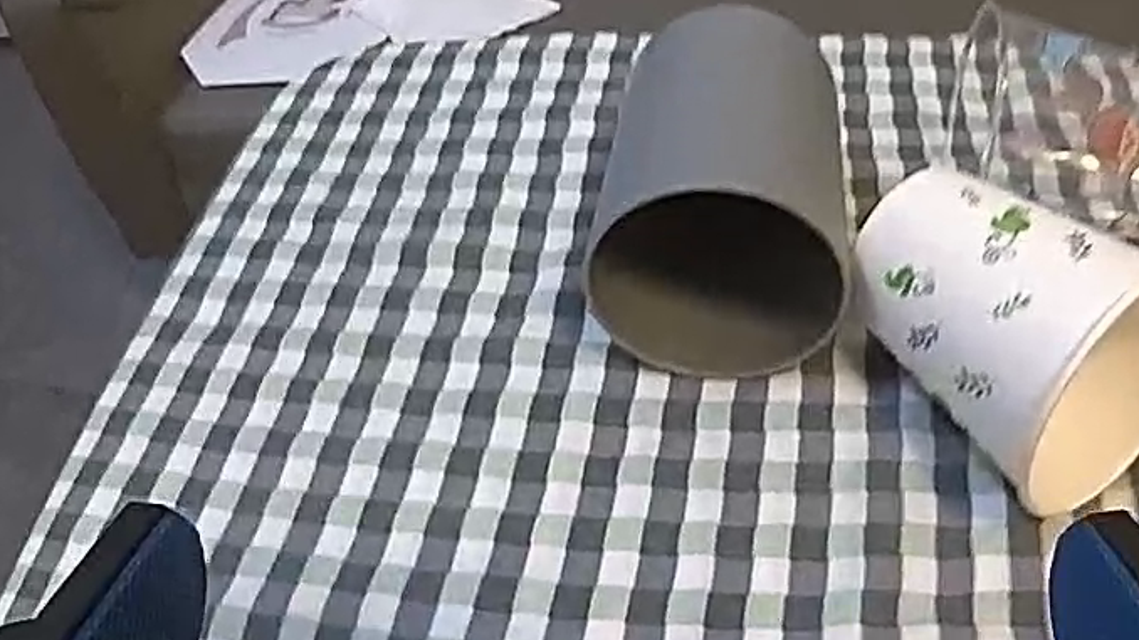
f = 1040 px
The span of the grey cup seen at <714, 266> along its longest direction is 4 in.
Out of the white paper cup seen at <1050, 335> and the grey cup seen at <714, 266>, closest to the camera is the white paper cup.
